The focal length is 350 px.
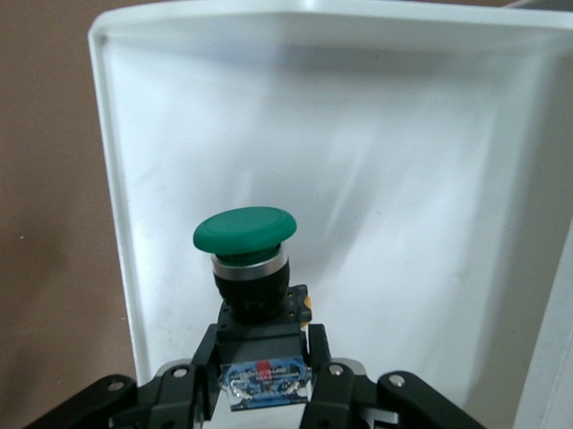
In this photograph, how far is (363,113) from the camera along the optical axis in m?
0.210

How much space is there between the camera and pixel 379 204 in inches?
9.09

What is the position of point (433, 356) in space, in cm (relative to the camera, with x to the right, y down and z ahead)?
(11.4, 11.1, 27.1)

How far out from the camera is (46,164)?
0.236m

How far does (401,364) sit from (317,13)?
255 millimetres

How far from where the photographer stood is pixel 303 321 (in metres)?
0.142

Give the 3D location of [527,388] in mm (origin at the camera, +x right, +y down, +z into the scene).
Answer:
(160, 116, 230)

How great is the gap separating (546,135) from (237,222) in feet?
0.617

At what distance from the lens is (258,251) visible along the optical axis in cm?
13.2

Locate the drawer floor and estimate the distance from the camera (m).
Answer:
(403, 224), 0.235 m

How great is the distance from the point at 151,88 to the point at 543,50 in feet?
0.687

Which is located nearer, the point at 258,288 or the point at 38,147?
the point at 258,288

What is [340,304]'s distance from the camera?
0.854 feet

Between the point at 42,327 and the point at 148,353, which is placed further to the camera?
the point at 42,327

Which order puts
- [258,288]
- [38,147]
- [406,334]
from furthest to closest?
[406,334]
[38,147]
[258,288]

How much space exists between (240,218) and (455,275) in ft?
0.579

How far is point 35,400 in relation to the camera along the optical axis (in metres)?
0.304

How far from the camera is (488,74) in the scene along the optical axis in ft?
0.659

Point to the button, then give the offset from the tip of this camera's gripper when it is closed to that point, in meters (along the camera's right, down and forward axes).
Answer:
(244, 231), offset (-0.006, -0.054, -0.034)
